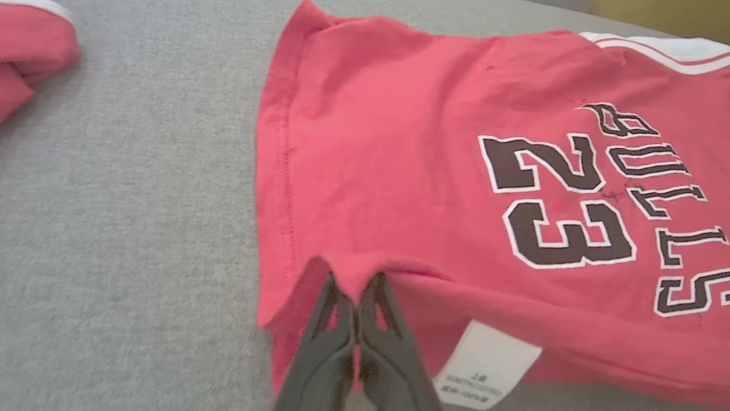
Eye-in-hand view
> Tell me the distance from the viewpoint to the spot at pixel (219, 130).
22.0 cm.
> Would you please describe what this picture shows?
A gripper is at a red Bulls number 23 jersey lying on a grey surface, with part of another red fabric item at the upper left.
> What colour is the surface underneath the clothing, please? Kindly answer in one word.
Grey
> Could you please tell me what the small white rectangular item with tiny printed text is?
A clothing label
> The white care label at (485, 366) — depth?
12.7 cm.
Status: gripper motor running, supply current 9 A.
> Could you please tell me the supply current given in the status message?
9 A
